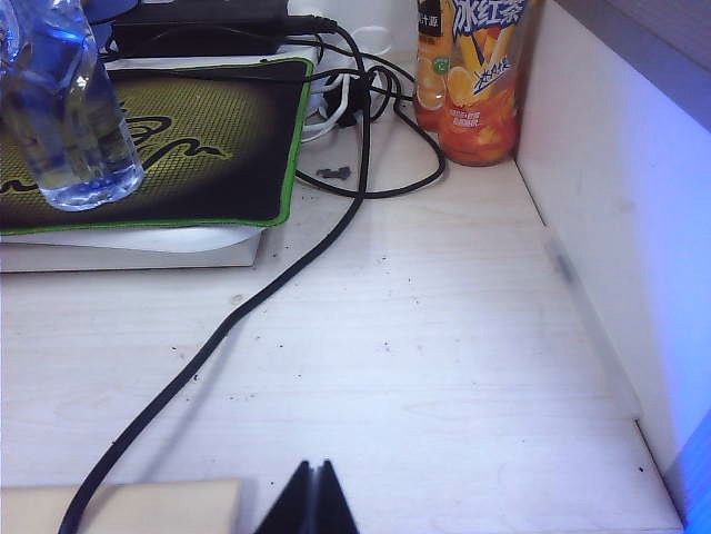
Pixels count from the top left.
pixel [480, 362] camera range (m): 0.28
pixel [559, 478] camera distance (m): 0.23
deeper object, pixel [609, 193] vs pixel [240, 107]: pixel [240, 107]
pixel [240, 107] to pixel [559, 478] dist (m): 0.33
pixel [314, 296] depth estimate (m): 0.32
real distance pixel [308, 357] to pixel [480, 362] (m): 0.10
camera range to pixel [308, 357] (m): 0.29
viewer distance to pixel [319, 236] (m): 0.37
